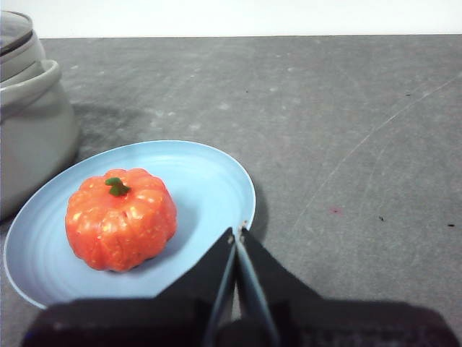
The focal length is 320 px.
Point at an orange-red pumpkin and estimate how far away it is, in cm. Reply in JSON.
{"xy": [120, 217], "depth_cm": 22.0}
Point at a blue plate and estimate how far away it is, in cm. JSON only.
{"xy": [210, 181], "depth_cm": 32.0}
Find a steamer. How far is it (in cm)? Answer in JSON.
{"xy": [28, 130], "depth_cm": 27.8}
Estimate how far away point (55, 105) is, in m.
0.305
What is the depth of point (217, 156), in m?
0.326
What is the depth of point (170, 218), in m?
0.250
